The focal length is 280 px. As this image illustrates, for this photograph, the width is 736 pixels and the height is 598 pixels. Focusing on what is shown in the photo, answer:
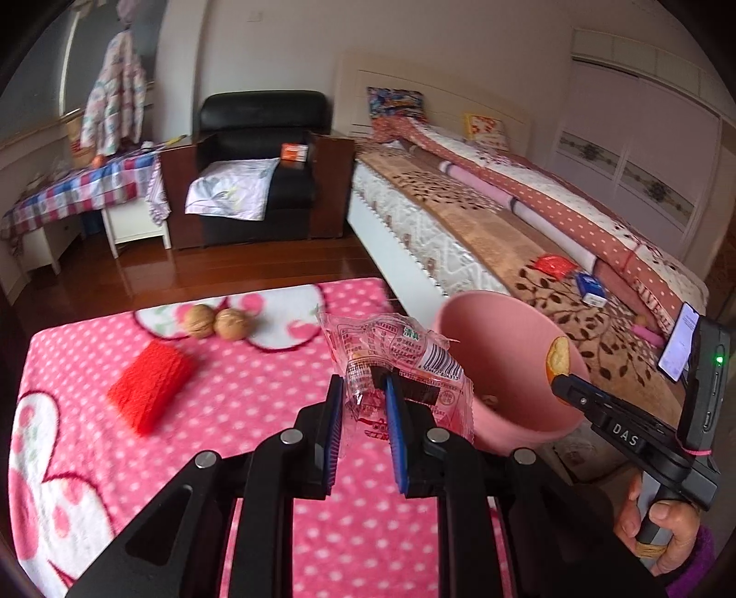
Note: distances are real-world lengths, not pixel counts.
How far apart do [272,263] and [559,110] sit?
3.081 m

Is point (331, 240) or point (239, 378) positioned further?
point (331, 240)

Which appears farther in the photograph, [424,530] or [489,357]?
[489,357]

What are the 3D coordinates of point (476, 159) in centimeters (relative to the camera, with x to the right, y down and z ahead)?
(40.5, -56.2, 87.5)

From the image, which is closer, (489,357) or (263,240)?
(489,357)

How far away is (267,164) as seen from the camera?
3.977 feet

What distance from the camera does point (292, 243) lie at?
54.76 inches

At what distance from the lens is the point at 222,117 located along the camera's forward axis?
3.984 ft

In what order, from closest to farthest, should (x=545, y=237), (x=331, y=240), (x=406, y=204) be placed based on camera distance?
(x=545, y=237) → (x=406, y=204) → (x=331, y=240)

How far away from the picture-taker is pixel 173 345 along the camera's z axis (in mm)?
253

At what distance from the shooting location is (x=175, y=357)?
0.728 ft

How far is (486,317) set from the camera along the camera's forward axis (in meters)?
0.382

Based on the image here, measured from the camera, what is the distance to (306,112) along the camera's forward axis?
4.532 feet

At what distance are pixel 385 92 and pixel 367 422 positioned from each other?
6.341 feet

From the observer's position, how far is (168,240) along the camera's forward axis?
1.168m

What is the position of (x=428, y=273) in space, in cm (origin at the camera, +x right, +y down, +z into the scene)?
(18.3, -11.6, 81.6)

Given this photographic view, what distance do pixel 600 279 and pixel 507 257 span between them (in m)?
0.271

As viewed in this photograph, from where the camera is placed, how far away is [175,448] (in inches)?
7.10

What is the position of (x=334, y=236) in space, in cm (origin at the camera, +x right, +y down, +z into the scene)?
(-16.8, -39.9, 145.2)

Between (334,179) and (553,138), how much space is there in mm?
2549

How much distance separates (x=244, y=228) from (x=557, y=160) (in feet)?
9.873

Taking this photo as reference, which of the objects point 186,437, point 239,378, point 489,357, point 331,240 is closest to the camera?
point 186,437

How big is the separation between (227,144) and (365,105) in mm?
889
